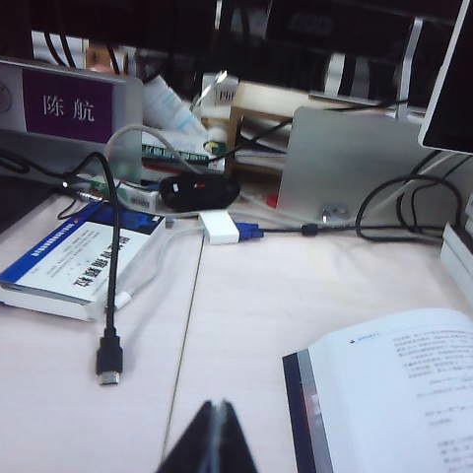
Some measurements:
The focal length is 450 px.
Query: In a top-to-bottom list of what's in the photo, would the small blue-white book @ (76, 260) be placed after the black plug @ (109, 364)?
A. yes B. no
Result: B
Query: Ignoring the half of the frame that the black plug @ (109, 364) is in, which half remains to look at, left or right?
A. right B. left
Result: A
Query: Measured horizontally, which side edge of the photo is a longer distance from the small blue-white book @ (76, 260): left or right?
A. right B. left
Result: A
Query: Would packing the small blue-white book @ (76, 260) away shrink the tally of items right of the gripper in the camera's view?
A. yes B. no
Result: B
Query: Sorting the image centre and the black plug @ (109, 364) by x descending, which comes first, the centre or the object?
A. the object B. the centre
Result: B
